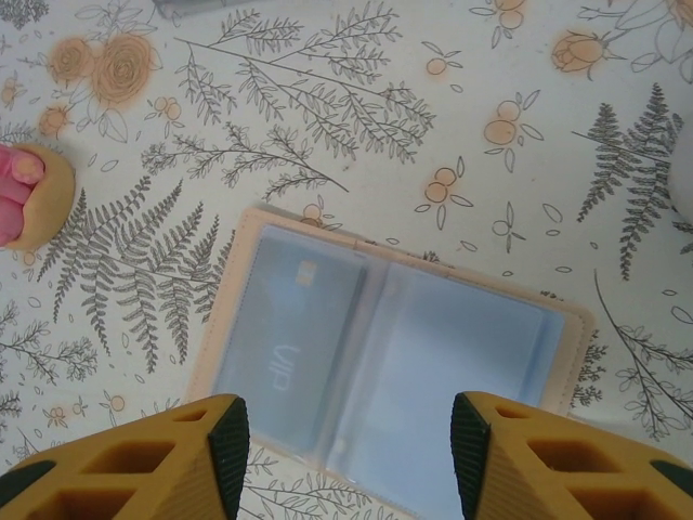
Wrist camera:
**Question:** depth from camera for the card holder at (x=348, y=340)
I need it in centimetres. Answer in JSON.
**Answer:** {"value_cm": 18.7}

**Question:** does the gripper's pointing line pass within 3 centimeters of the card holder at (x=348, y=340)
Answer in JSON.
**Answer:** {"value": false}

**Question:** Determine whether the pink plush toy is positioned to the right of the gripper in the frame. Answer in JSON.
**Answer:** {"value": false}

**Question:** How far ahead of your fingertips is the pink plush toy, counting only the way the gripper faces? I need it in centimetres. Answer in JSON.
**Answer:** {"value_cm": 15.1}

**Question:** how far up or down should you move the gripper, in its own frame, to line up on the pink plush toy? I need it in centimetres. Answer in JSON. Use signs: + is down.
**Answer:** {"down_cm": -1.7}

